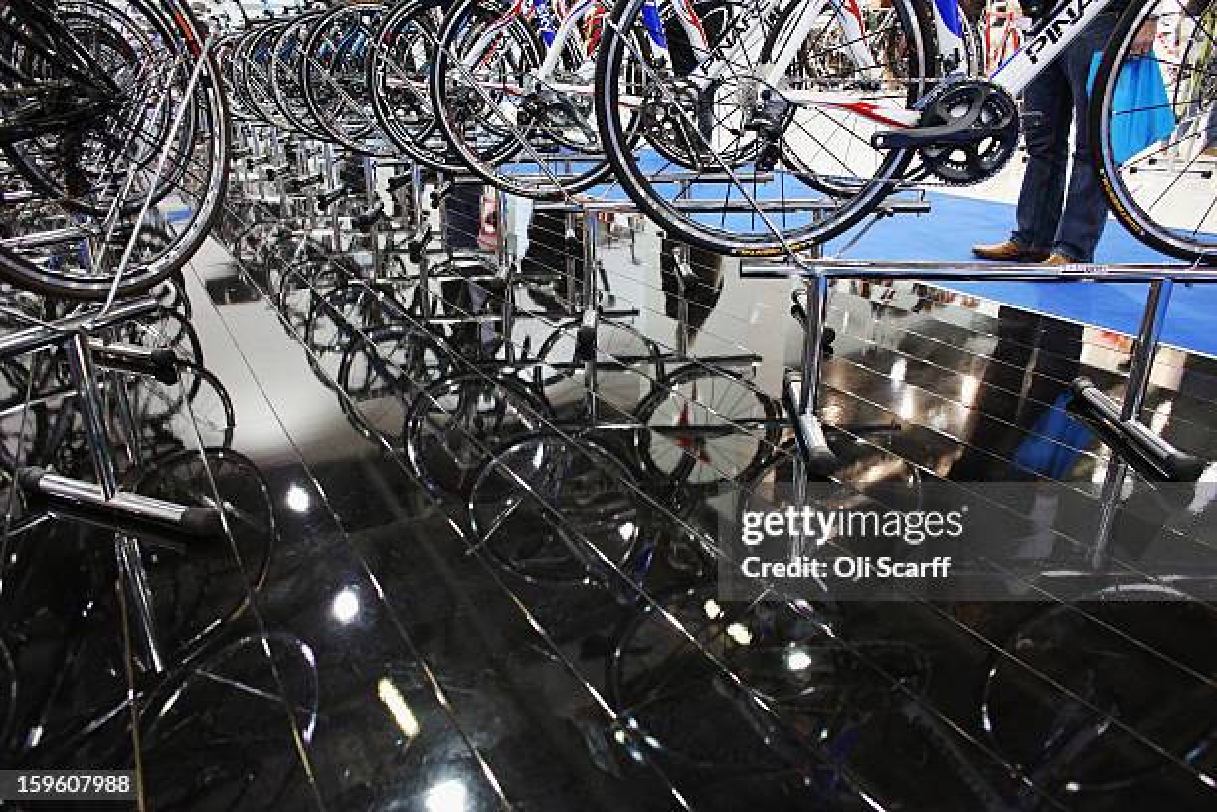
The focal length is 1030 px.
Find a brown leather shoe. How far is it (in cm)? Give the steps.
Position in the image: (1009, 253)
Opposite edges: (973, 249), (1046, 255)
Span in pixels = √((1046 − 973)² + (255 − 249)²) = 73 px
Actual span ≈ 26.4 cm
Distance from the camera = focal length × actual span ÷ span in pixels = 1030 × 26.4 ÷ 73 = 372.5 cm
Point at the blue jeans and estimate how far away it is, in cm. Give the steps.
Position in the image: (1054, 154)
Opposite edges: (1054, 251), (1100, 14)
Span in pixels = √((1100 − 1054)² + (251 − 14)²) = 241 px
Actual span ≈ 78.9 cm
Distance from the camera = focal length × actual span ÷ span in pixels = 1030 × 78.9 ÷ 241 = 337.2 cm
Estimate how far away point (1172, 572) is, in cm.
197.0
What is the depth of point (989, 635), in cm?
184.0
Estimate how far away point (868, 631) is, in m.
1.853
